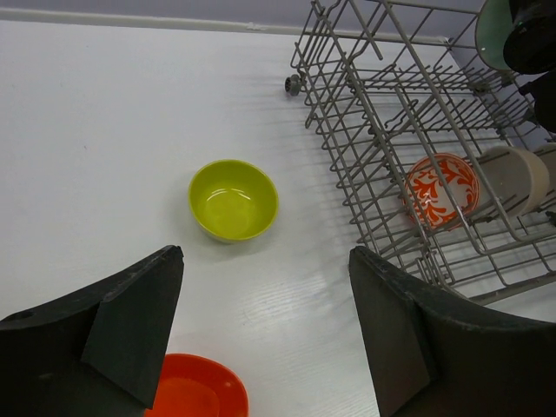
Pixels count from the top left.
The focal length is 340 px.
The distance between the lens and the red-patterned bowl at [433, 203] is 0.538 m.
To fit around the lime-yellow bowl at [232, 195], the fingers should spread 0.109 m.
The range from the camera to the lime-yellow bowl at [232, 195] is 0.470 m.
